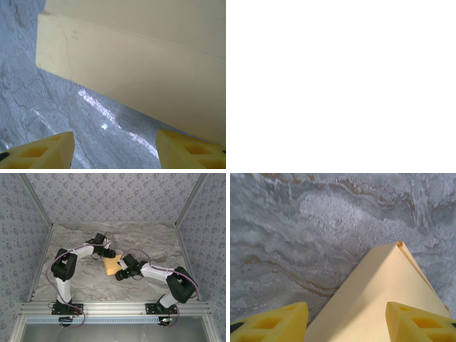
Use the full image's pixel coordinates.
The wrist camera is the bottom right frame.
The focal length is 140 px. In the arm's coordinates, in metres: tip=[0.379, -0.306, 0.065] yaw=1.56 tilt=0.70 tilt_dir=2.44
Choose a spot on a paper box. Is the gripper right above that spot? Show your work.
Paper box: pixel (381, 292)
Going straight down, the gripper lands at: (323, 296)
Offset right in the image ≈ 0.036 m
Offset up in the image ≈ 0.007 m
Image right, in the arm's axes = (cos(yaw), sin(yaw)) = (cos(1.56), sin(1.56)) = (0.011, 1.000)
Image up, in the arm's axes = (-sin(yaw), cos(yaw)) = (-1.000, 0.011)
Move = offset right · image right + offset up · image up = 0.036 · (0.011, 1.000) + 0.007 · (-1.000, 0.011) = (-0.007, 0.036) m
Target = tip + move = (0.379, -0.306) + (-0.007, 0.036) = (0.372, -0.270) m
Distance to move = √((-0.007)² + 0.036²) = 0.037 m
Lined up (within 0.02 m)? 0.037 ≥ 0.02, so no
